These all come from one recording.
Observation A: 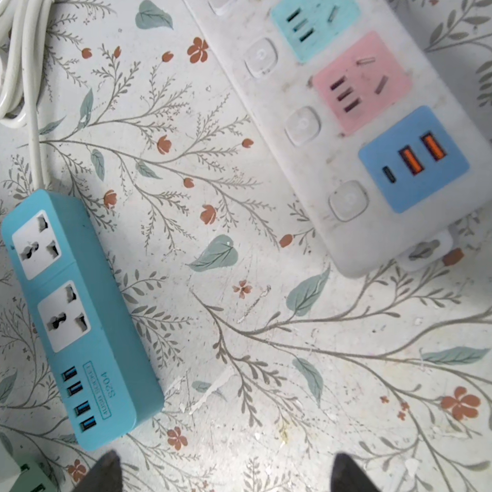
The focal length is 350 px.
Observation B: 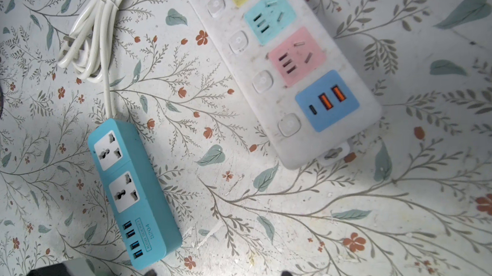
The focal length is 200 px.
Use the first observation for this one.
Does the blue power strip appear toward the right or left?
left
